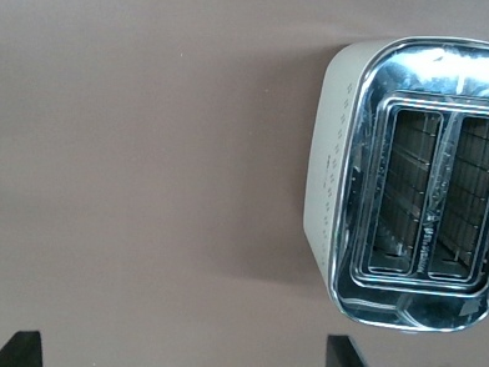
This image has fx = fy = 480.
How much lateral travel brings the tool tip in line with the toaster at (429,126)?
right by 7.5 in
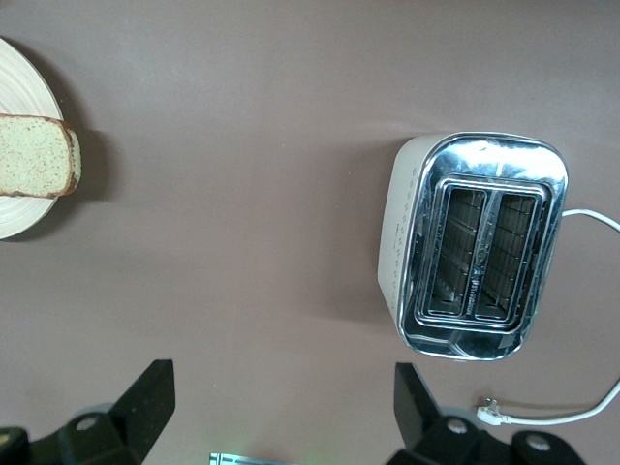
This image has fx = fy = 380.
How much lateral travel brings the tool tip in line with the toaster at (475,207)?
right by 7.5 in
